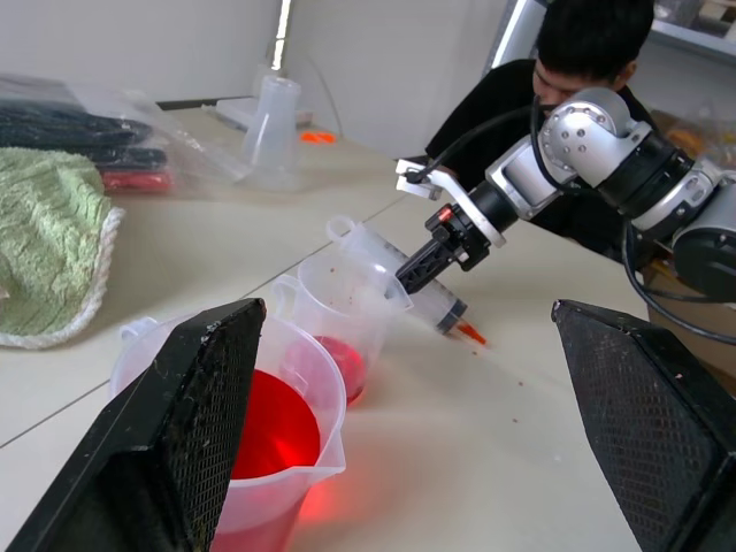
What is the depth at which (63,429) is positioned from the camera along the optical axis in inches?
10.03

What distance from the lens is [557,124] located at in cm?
34.6

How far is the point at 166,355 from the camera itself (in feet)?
0.226

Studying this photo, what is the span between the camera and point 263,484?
160 mm

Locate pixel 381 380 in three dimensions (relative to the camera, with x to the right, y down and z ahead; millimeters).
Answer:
(10, 81, 364)

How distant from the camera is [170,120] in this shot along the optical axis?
57.3cm

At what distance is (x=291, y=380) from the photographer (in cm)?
23.5

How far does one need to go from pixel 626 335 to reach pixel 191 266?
0.393 m

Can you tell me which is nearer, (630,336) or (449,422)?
(630,336)

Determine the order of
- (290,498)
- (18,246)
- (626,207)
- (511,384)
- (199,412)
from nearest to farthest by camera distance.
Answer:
(199,412) → (290,498) → (18,246) → (626,207) → (511,384)

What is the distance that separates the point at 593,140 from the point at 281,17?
3.233 ft

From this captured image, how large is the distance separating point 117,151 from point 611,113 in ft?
1.478

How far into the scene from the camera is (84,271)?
1.032 feet

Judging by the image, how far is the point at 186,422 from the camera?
0.063 metres

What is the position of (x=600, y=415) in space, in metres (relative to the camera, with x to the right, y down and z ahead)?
(0.042, 0.025, 0.082)

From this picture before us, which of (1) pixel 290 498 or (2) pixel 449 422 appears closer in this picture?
(1) pixel 290 498

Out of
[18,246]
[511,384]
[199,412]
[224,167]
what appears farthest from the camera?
[224,167]

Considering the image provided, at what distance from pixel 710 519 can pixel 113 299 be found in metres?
0.380

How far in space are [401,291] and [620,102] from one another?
8.79 inches

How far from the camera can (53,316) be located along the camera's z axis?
0.306 metres

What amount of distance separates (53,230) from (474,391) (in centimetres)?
34.7

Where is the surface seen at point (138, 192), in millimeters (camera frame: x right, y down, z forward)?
(-250, -95, 488)

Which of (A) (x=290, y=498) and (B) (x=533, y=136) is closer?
(A) (x=290, y=498)
